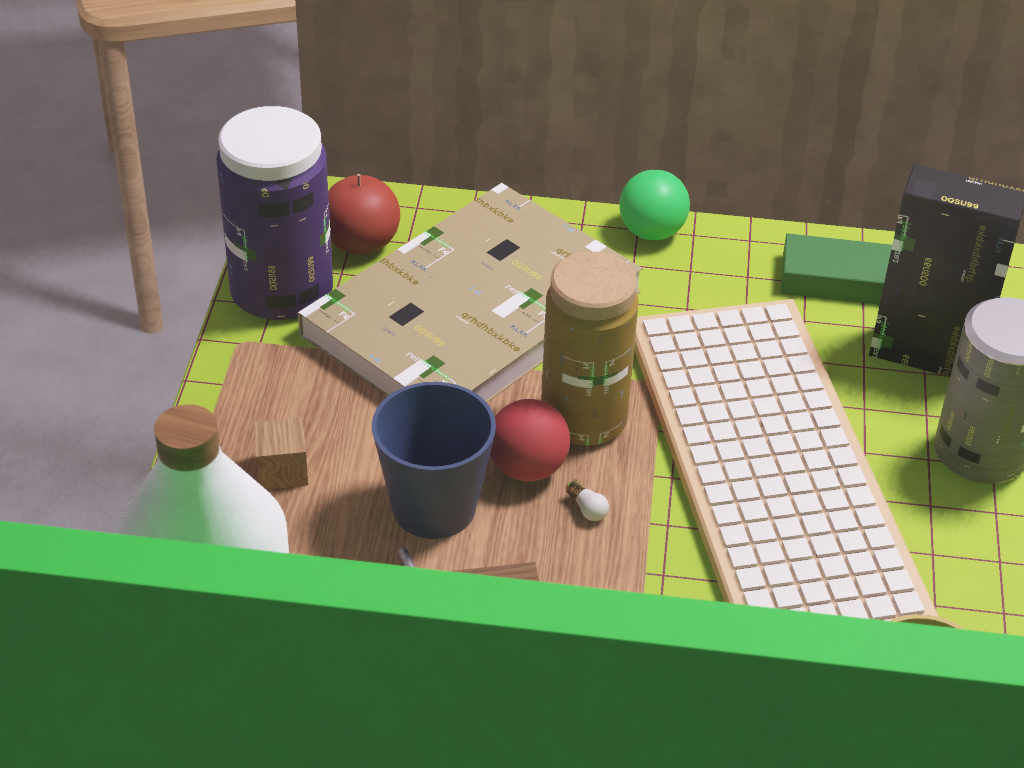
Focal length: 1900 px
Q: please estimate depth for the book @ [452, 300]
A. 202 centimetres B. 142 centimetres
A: B
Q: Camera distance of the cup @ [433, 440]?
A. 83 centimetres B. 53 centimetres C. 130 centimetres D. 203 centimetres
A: C
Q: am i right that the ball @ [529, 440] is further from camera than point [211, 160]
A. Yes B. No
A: B
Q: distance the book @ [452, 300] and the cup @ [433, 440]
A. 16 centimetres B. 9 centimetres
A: A
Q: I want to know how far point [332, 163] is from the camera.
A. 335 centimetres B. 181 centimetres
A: B
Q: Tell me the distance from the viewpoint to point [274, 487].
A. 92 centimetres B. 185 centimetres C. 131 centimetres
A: C
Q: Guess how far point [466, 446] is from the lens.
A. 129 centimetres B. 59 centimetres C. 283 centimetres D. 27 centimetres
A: A
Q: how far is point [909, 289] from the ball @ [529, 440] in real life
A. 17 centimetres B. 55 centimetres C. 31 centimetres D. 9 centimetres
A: C
